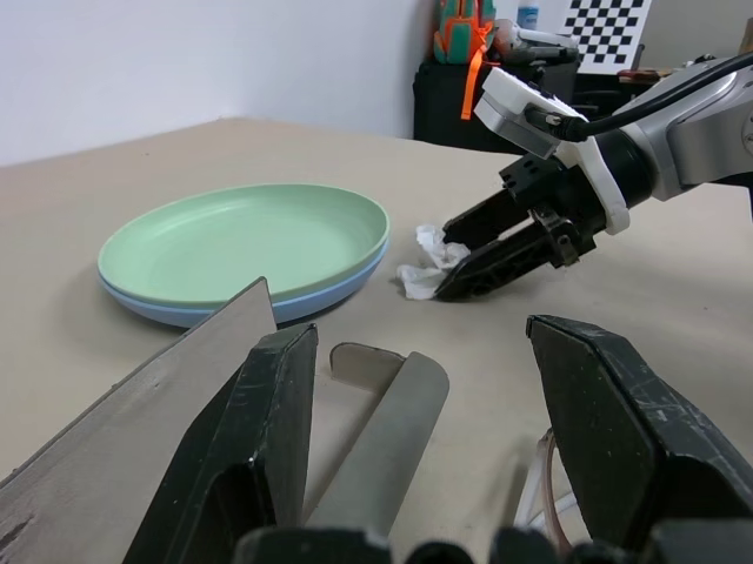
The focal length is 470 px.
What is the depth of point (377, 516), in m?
0.148
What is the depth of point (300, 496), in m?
0.081
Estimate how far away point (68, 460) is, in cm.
12.1
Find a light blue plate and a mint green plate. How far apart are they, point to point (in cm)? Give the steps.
Light blue plate: pixel (297, 308), depth ≈ 26.3 cm
Mint green plate: pixel (197, 249), depth ≈ 35.7 cm
Gap in the image plane ≈ 10.3 cm
Depth gap = 35.7 - 26.3 = 9.4 cm
Distance = sqrt(gap in the image plane^2 + depth gap^2) = sqrt(10.3^2 + 9.4^2) = 13.9 cm
